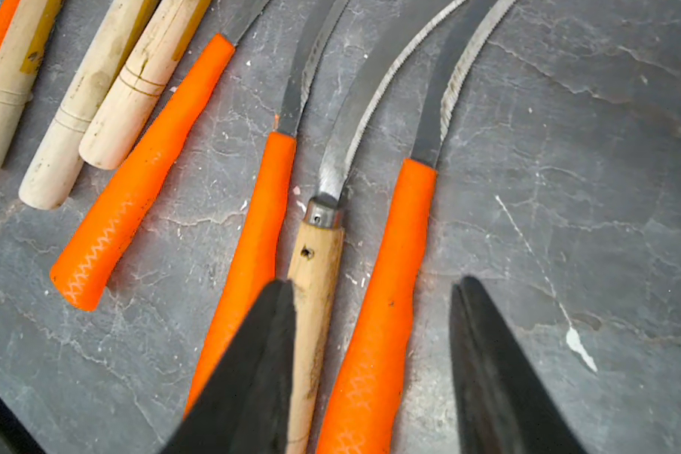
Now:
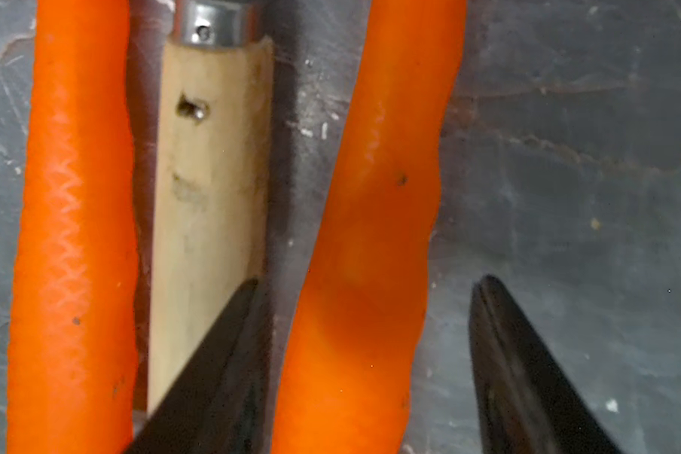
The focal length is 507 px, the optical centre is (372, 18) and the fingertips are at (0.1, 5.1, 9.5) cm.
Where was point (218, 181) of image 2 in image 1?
[312, 289]
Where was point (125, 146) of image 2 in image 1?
[271, 272]
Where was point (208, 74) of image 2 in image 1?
[316, 238]
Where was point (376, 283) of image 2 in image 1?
[377, 357]
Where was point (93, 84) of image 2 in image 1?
[265, 239]
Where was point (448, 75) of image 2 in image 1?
[419, 259]
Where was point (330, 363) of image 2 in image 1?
[351, 404]
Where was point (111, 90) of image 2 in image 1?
[271, 243]
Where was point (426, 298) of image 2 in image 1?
[404, 381]
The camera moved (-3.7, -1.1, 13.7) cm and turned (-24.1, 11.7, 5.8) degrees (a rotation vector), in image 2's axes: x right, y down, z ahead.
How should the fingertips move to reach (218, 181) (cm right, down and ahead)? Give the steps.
Match in image 1: (312, 289)
Lens distortion: small, but non-square pixels can throw off triangulation
Estimated depth ≈ 9.5 cm
Right of the camera ≈ -2.9 cm
Down from the camera ≈ 2.8 cm
Offset = (right, down, depth) − fingertips = (-2.9, 2.8, 9.5) − (0.1, 5.1, 9.5) = (-3.0, -2.3, 0.0) cm
Is that point where the fingertips would close? no
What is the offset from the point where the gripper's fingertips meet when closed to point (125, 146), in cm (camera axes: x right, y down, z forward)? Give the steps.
Match in image 1: (271, 272)
Lens distortion: small, but non-square pixels can throw off triangulation
Estimated depth ≈ 11.0 cm
Right of the camera ≈ -5.4 cm
Down from the camera ≈ 2.6 cm
Offset = (right, down, depth) − fingertips = (-5.4, 2.6, 11.0) − (0.1, 5.1, 9.5) = (-5.5, -2.5, 1.5) cm
Is that point where the fingertips would close? no
